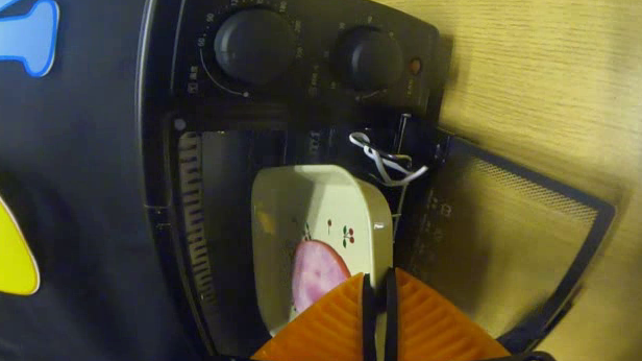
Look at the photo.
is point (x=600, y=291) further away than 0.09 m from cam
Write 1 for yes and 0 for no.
1
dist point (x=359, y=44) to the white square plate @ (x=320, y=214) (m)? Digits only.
0.108
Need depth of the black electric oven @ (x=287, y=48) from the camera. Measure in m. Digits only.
0.137
